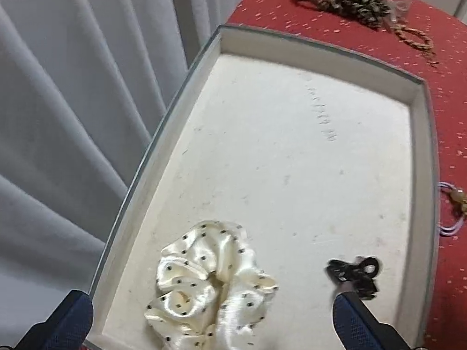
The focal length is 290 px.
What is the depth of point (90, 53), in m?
0.30
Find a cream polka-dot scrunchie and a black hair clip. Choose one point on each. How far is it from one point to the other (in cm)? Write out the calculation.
Cream polka-dot scrunchie: pixel (210, 302), depth ≈ 15.6 cm
Black hair clip: pixel (353, 272), depth ≈ 17.1 cm
Offset across the image ≈ 9.5 cm
Depth offset = 17.1 − 15.6 = 1.5 cm
Distance = √(offset across the image² + depth offset²) = √(9.5² + 1.5²) = 9.6 cm
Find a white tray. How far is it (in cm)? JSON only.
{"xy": [427, 151], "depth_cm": 18.6}
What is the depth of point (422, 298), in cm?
14.7
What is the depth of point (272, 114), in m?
0.23
